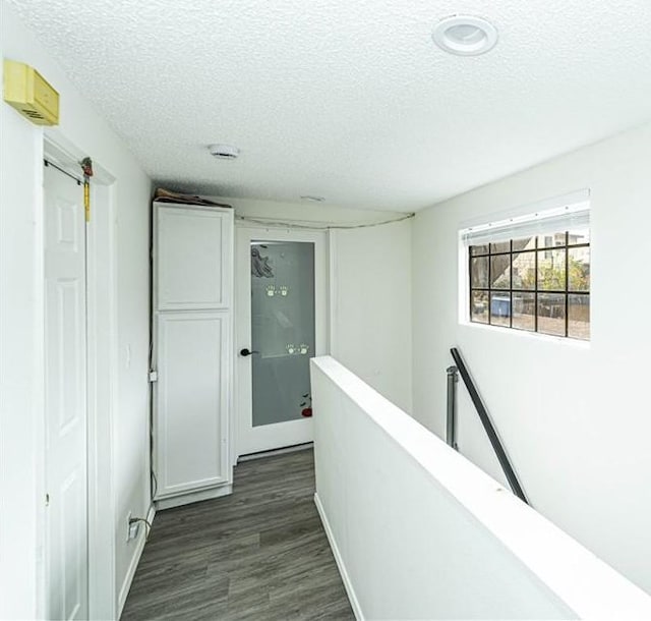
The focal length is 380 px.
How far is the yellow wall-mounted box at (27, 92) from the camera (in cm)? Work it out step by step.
Opposite edges: (2, 71), (59, 116)
True size ≈ 17.7 cm
Size in the image = √((59 − 2)² + (116 − 71)²) = 73 px
Distance from the camera = focal length × true size ÷ size in the image = 380 × 17.7 ÷ 73 = 92.1 cm
